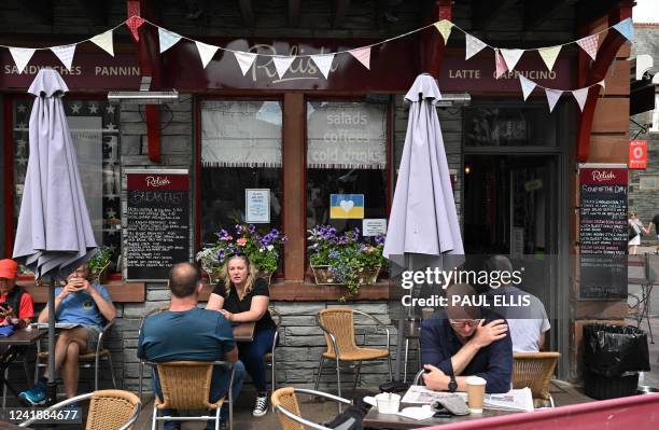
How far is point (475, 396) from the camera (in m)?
3.221
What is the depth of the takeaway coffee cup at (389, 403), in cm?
323.2
